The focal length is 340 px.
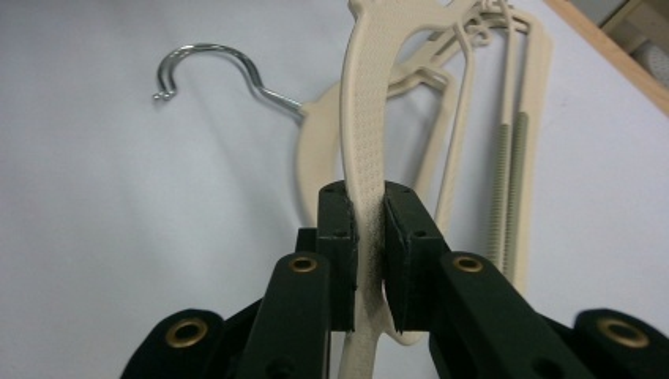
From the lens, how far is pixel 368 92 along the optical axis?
90mm

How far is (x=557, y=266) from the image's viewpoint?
0.594 ft

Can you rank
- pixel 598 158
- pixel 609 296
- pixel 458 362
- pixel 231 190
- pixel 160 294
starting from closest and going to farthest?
pixel 458 362 < pixel 160 294 < pixel 231 190 < pixel 609 296 < pixel 598 158

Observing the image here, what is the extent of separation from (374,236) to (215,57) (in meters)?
0.16

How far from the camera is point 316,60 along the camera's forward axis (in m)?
0.21

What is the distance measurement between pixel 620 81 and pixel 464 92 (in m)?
0.17

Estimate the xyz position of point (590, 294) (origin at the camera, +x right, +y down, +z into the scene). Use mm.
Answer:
(134, 55, 177)

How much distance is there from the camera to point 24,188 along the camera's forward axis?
5.39 inches

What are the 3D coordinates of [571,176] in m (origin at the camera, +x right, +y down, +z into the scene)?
(0.152, -0.008, 0.218)

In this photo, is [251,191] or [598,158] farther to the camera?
[598,158]

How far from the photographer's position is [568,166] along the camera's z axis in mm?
222

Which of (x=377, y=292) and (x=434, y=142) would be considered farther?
(x=434, y=142)

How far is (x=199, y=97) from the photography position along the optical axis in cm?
17.8

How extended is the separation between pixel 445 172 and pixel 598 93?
0.18 m

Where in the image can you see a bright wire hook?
[213, 48]

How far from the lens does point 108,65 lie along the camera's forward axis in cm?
17.5

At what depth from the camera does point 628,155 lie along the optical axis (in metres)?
0.24

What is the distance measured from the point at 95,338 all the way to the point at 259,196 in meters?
0.08
